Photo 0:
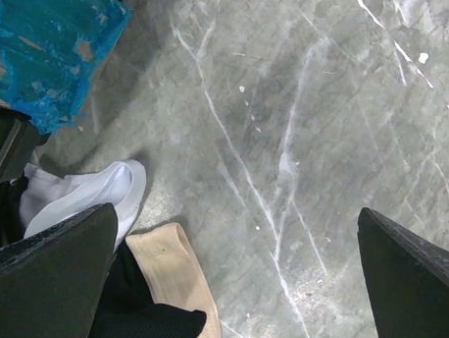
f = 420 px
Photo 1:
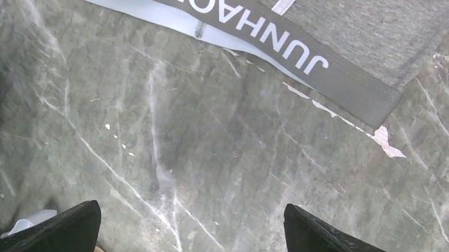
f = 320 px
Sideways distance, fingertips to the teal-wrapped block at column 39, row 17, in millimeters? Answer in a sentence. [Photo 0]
Relative to the jaws, the side-to-side position of the teal-wrapped block at column 39, row 17 is 73 millimeters left.

